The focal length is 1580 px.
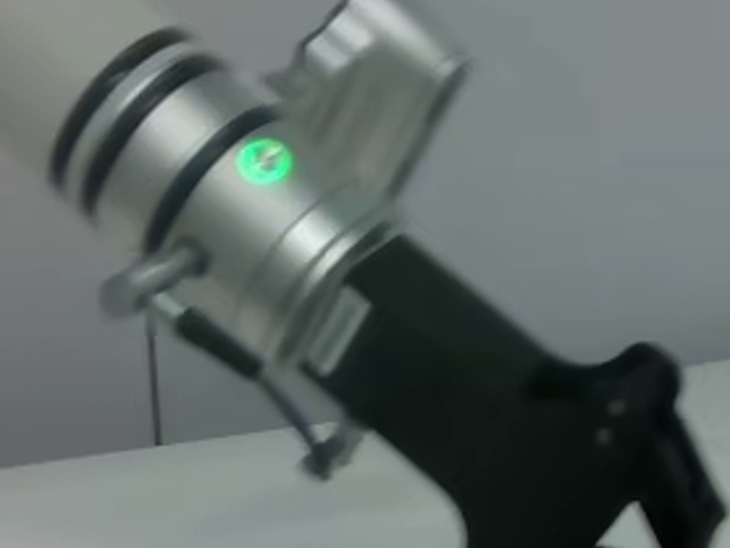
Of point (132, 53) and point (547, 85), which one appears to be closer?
point (132, 53)

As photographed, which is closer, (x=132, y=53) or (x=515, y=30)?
(x=132, y=53)

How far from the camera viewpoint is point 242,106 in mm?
453

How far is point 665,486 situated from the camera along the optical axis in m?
0.415

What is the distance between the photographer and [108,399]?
2.948ft

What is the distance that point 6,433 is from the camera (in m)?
0.882

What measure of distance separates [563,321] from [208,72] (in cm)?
55.6

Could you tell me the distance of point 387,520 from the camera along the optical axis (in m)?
0.663

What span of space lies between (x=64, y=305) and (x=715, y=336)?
1.352ft

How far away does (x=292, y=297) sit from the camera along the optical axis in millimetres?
436

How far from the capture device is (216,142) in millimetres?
445

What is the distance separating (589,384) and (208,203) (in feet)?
0.382

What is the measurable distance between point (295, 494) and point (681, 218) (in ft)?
1.280

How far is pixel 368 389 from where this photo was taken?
434mm

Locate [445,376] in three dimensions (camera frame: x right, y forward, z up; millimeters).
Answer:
(21, 425, -27)

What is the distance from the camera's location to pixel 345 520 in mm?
666

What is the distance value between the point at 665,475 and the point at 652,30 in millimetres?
601

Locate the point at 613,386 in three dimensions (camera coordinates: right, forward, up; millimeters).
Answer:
(64, 406, -29)

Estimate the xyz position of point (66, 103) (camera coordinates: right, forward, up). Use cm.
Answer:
(-8.1, 44.8, 4.6)

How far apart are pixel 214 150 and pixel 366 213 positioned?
0.045m
